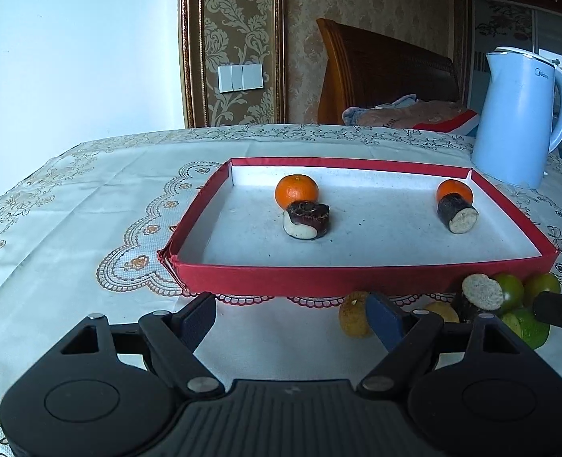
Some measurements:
Input: Tell me: point (371, 104) or point (484, 148), which is nearer the camera?
A) point (371, 104) B) point (484, 148)
Output: B
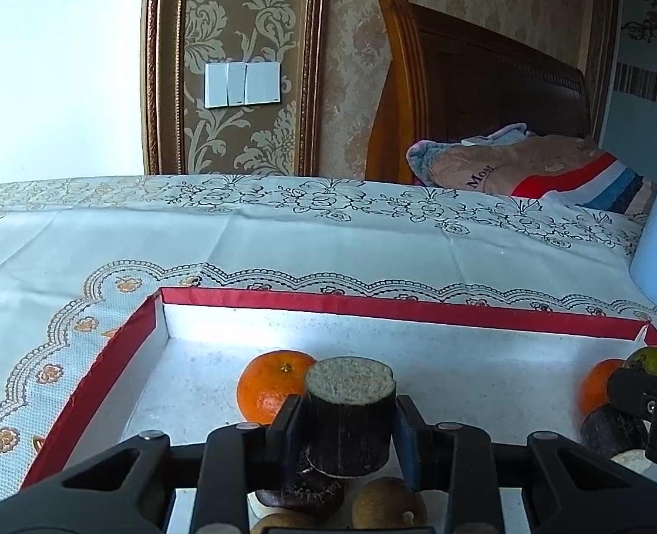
Input: Tell me: point (519, 139) or point (654, 432), which is nearer the camera?
A) point (519, 139) B) point (654, 432)
Output: B
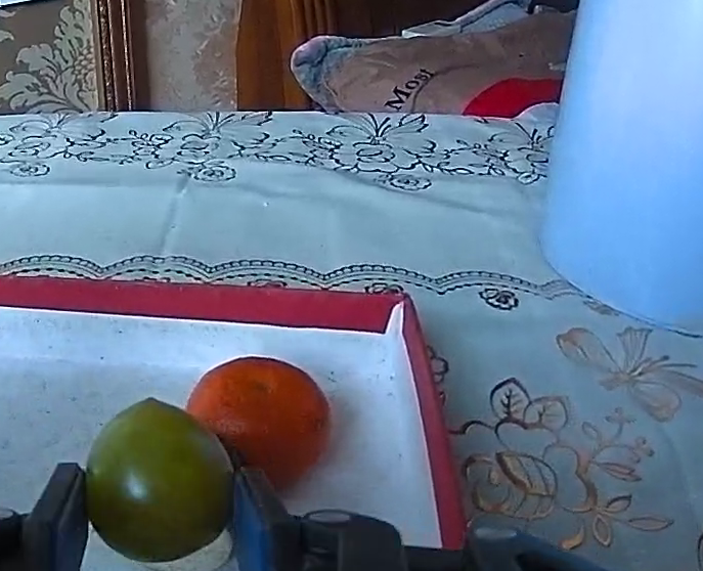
Input: Tell me: point (667, 412) or point (242, 443), which is nearer the camera?
A) point (242, 443) B) point (667, 412)
Output: A
